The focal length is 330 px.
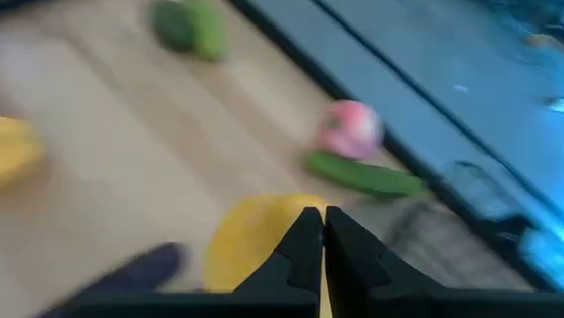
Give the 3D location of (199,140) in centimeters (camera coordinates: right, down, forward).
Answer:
(-10.6, -2.4, 42.7)

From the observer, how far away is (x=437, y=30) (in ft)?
6.83

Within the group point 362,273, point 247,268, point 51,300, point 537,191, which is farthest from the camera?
point 537,191

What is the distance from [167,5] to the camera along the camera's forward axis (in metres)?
0.46

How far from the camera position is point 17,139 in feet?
1.07

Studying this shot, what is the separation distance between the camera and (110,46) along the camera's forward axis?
453mm

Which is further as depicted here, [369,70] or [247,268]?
[369,70]

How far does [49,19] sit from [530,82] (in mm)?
2571

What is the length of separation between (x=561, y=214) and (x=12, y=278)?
2.19m

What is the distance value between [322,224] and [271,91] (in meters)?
0.42

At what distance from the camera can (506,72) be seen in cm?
208.8

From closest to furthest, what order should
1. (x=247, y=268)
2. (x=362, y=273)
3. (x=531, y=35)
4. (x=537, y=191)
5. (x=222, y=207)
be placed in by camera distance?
1. (x=362, y=273)
2. (x=247, y=268)
3. (x=222, y=207)
4. (x=537, y=191)
5. (x=531, y=35)

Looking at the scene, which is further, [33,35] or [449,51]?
[449,51]

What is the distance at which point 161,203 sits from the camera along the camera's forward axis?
1.245ft

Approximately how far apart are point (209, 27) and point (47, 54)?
0.677 ft

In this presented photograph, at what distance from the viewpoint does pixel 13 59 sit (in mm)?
408

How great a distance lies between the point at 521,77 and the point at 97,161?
8.295 feet

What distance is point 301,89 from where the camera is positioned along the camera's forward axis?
510 millimetres

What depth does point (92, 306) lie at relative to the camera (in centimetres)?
3.6

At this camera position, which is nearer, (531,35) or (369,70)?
(369,70)

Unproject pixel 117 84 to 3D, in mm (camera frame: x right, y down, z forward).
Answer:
(-211, -96, 431)

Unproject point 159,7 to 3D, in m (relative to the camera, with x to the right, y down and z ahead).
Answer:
(-0.164, -0.203, 0.451)

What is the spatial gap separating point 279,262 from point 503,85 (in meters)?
2.44
